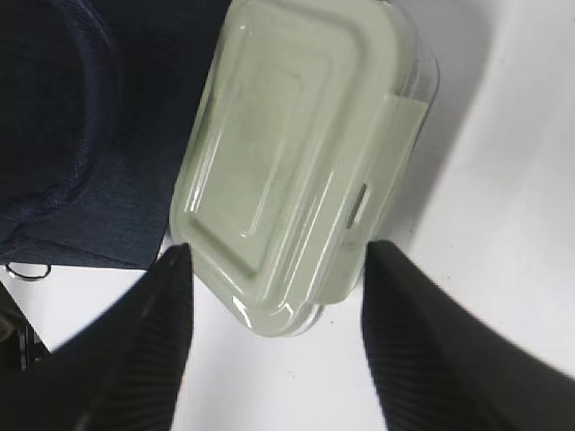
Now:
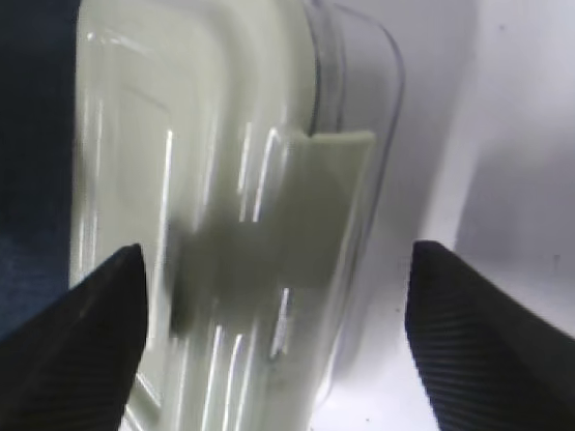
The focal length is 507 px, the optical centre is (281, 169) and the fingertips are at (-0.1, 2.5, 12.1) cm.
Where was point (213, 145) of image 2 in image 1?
[337, 101]
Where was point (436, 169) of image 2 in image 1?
[455, 132]
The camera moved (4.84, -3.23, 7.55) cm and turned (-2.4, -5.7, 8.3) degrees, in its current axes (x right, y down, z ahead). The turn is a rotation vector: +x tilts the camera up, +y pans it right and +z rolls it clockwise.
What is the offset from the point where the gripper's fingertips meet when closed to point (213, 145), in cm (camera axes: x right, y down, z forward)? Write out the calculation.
Same point in image 1: (337, 101)
Lens distortion: small
Corrected for the turn = (337, 101) rotated by (2.4, 5.7, -8.3) degrees = (377, 67)
Parallax in x = 377 − 213 = 164 px
Pixels from centre = 377 − 281 = 96 px
Depth = (focal length × move right − pixels from centre × move ahead) / parallax = (507 × 4.84 − 96 × 7.55) / 164 = (2453.88 − 724.8) / 164 = 1729.08 / 164 = 10.5 cm
Right of the camera = (x − centre x) × depth / focal length = (213 − 281) × 10.5 / 507 = -1.4 cm
Down from the camera = (y − centre y) × depth / focal length = (145 − 169) × 10.5 / 507 = -0.5 cm
Offset = (right, down, depth) − fingertips = (-1.4, -0.5, 10.5) − (-0.1, 2.5, 12.1) = (-1.3, -3.0, -1.6) cm
Would the fingertips close on that exact spot? no
